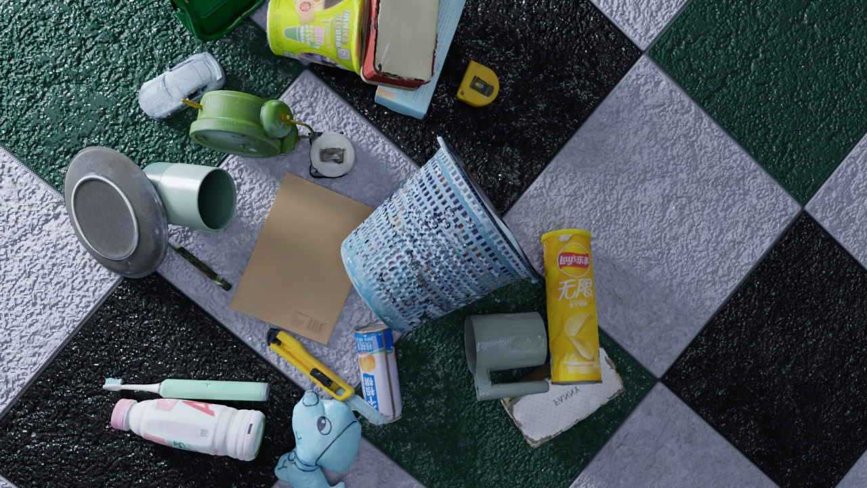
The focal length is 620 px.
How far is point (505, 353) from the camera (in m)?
0.840
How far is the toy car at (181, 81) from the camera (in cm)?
84.3
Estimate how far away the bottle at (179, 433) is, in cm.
85.6
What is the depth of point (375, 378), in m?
0.861
